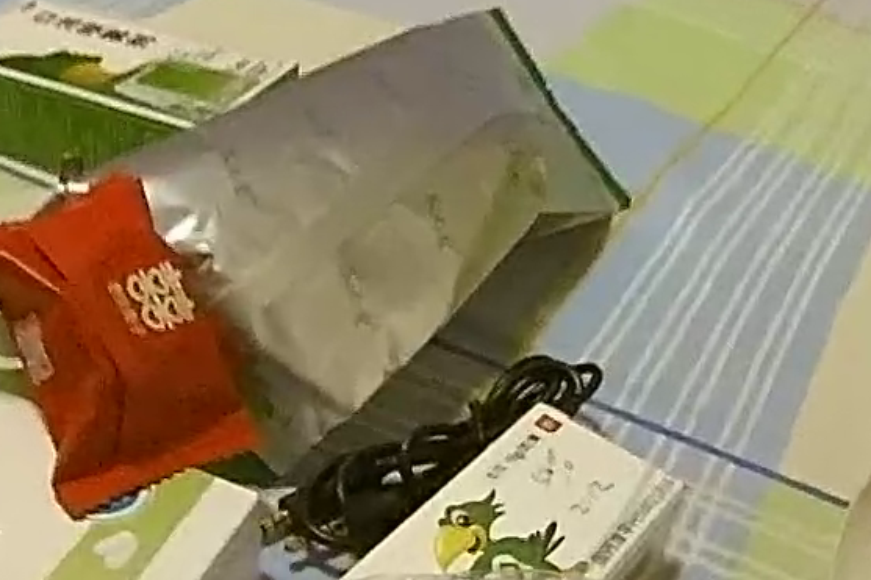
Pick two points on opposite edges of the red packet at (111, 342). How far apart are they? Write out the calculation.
Physical size ~ 3.9 cm
Opposite edges: (30, 377), (203, 303)
Size in pixels = sqrt((203 - 30)**2 + (377 - 303)**2) = 188 px
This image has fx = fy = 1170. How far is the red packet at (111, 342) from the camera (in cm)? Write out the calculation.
Depth = focal length * physical size / size in pixels = 1170 * 3.9 / 188 = 24.3 cm
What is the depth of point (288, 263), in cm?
25.9
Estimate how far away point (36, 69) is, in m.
0.34
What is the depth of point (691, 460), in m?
0.29
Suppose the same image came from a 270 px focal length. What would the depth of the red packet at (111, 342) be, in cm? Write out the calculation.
Depth = focal length * physical size / size in pixels = 270 * 3.9 / 188 = 5.6 cm
